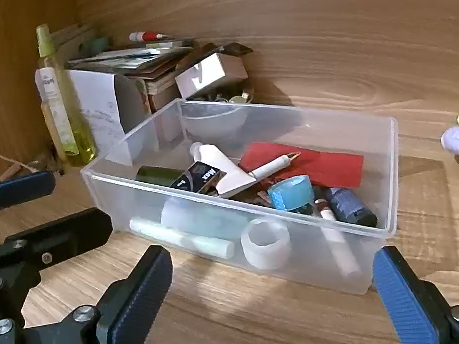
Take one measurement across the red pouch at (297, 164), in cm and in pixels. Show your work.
Physical size ≈ 12.5 cm
Edges: (241, 157), (362, 174)
Apparent size = √((362 - 241)² + (174 - 157)²) = 122 px
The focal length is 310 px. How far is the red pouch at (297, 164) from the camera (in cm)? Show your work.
Distance from the camera = focal length × physical size / apparent size = 310 × 12.5 / 122 = 31.8 cm
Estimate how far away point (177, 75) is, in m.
0.389
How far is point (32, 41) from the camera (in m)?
0.389
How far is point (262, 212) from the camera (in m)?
0.191
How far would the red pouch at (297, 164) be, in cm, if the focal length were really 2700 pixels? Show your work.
Distance from the camera = focal length × physical size / apparent size = 2700 × 12.5 / 122 = 276.6 cm
